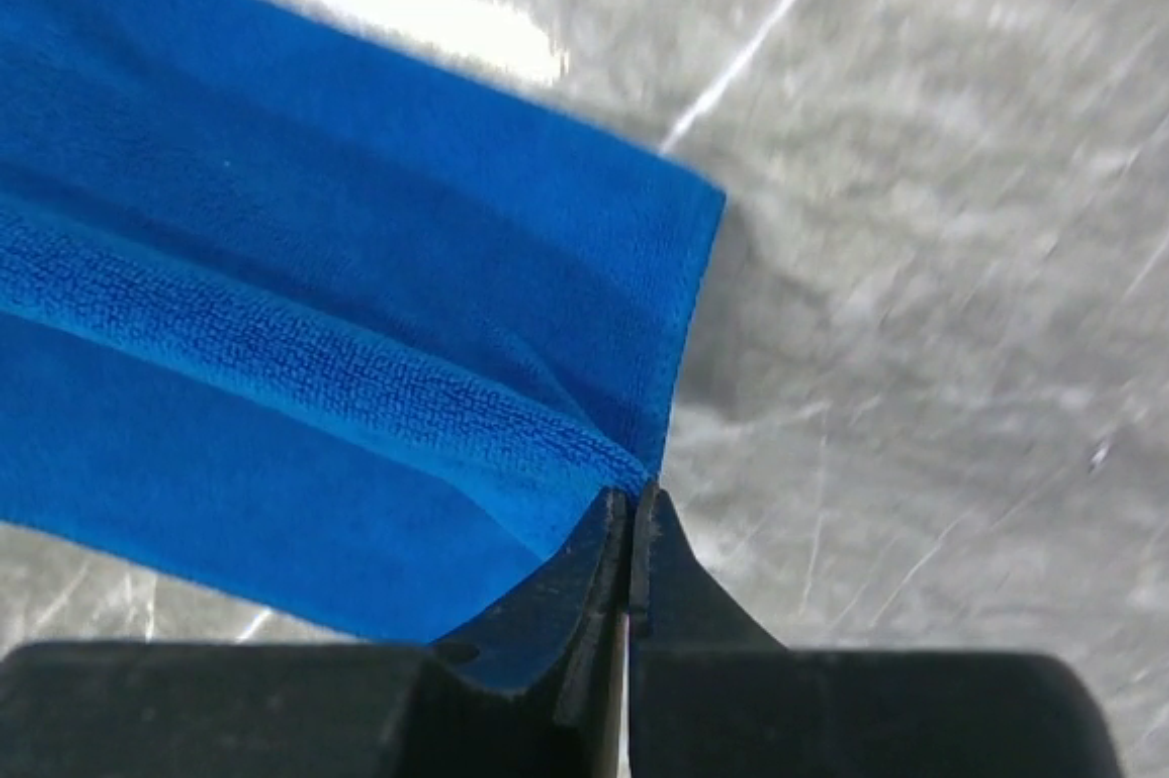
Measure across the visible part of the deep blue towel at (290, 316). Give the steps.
Physical size ≈ 16.7 cm
Edges: (203, 581), (378, 49)
Size in pixels = √((378 − 203)² + (581 − 49)²) = 560 px
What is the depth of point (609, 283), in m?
0.215
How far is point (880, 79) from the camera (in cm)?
20.8
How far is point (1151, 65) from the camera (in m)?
0.207
